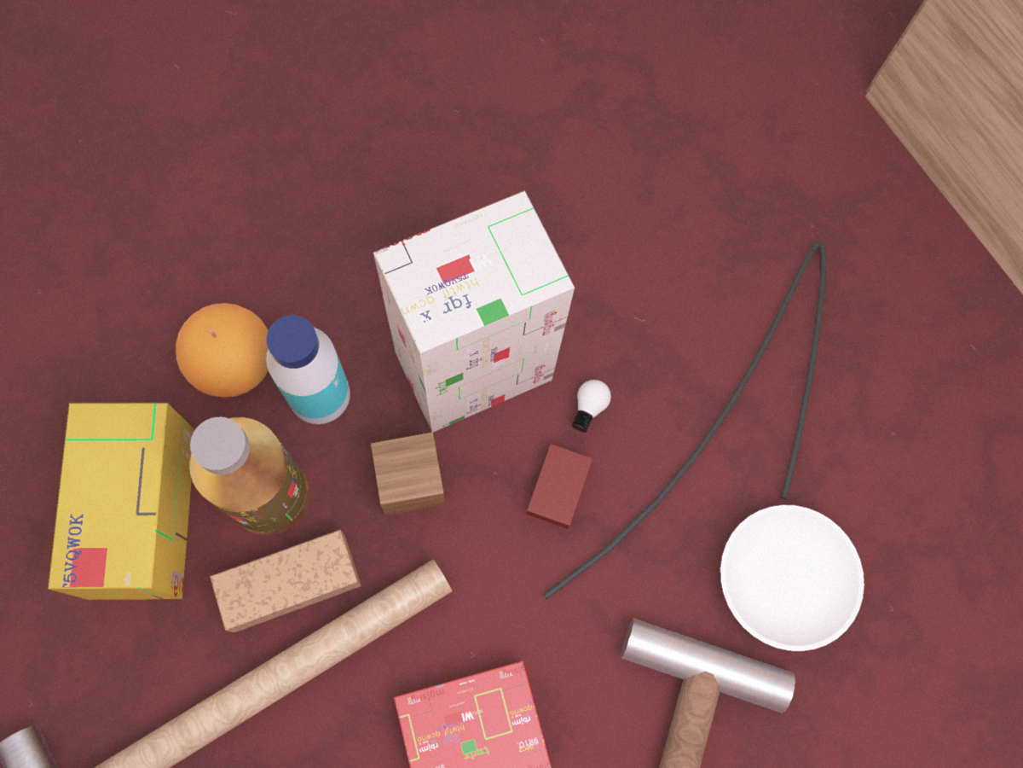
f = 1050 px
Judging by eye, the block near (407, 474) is 69 cm from the camera.
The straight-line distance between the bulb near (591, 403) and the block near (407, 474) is 14 cm.
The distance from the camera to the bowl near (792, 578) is 72 cm.
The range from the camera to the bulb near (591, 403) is 73 cm.
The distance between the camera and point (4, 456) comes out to 73 cm.
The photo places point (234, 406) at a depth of 75 cm.
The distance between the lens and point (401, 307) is 58 cm.
